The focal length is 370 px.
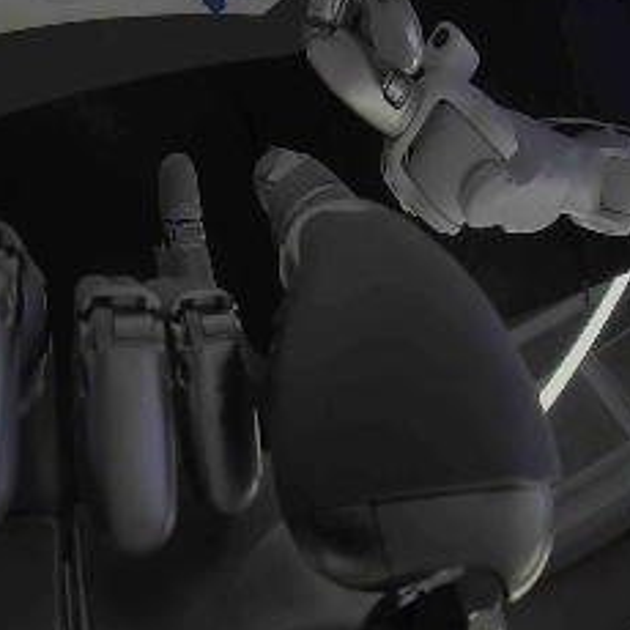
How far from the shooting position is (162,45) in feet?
1.079

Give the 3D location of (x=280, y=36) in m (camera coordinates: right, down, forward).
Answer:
(-0.051, -0.387, 0.561)

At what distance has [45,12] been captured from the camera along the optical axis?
0.504ft

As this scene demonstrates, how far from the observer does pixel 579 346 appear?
135.6 centimetres

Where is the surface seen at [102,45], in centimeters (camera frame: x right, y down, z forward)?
(-18.3, -18.6, 24.6)

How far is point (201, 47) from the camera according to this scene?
15.93 inches

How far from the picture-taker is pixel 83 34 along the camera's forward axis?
0.213 meters

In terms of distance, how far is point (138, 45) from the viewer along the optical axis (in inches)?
11.47

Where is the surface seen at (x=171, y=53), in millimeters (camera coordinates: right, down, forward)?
(-166, -245, 362)

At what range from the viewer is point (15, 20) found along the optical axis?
14.0 centimetres

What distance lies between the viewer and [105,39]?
0.242m

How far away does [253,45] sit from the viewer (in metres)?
0.520
